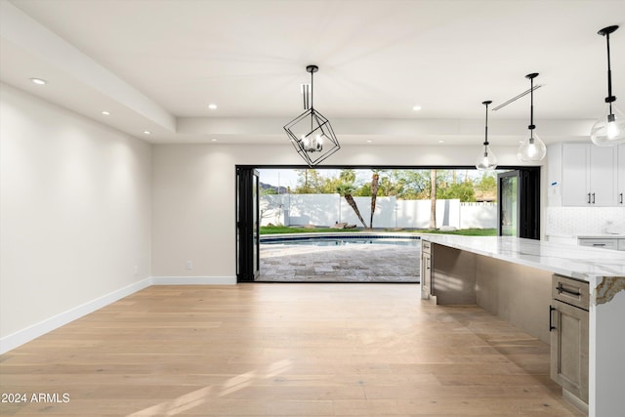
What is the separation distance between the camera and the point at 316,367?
9.08ft

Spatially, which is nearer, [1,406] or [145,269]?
[1,406]

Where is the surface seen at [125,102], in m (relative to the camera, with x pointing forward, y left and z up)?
(3.79, 2.05, 1.17)

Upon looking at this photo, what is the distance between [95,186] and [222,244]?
2146mm

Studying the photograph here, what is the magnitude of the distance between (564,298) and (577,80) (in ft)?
8.70

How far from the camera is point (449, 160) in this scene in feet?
19.7

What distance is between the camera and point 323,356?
9.74 ft

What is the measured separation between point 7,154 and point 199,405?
282 centimetres

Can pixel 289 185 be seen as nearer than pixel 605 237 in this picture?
No

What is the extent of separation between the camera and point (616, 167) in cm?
551

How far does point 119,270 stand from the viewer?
4.96 m

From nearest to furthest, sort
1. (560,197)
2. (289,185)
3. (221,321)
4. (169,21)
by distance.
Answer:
(169,21) < (221,321) < (560,197) < (289,185)

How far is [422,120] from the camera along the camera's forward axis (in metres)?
5.24

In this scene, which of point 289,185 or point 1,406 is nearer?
point 1,406

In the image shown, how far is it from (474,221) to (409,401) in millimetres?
14278

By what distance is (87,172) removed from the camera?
426 centimetres

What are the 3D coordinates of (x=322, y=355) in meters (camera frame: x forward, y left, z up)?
(2.99, -0.09, -1.27)

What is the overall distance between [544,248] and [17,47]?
456 cm

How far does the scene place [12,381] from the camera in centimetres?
255

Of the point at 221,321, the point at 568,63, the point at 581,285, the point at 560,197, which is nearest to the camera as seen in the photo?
the point at 581,285

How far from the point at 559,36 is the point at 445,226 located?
43.8ft

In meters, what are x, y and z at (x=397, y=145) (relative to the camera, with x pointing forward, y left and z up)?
(5.96, -1.47, 1.09)

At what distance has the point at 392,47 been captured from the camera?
2926mm
